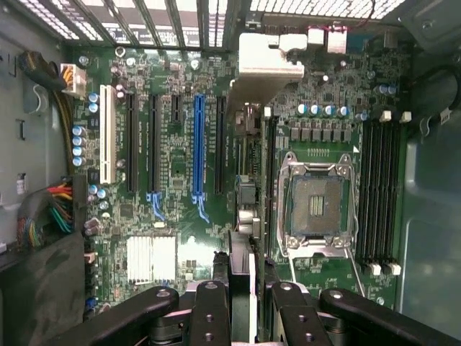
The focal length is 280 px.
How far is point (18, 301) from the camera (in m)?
0.163
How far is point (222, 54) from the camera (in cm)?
26.4
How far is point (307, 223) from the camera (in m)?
0.277
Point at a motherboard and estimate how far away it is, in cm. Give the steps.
Pixel: (171, 169)
Opposite edges: (88, 179), (402, 175)
Span in the image = √((402 − 88)² + (179 − 175)²) = 314 px
Actual span ≈ 30.3 cm
Distance from the camera = focal length × actual span / span in the image = 280 × 30.3 / 314 = 27.0 cm
